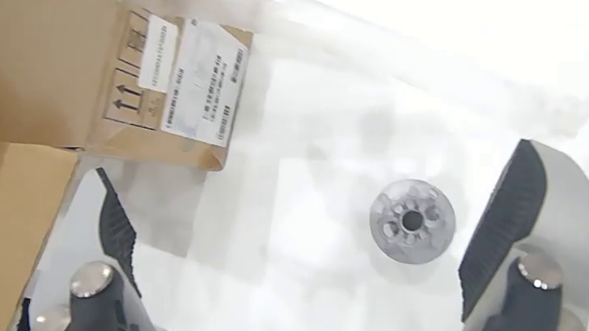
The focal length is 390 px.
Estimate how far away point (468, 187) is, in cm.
31.3
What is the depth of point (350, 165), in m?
0.348
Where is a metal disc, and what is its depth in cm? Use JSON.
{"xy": [410, 215], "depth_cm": 27.5}
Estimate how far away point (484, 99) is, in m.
0.318
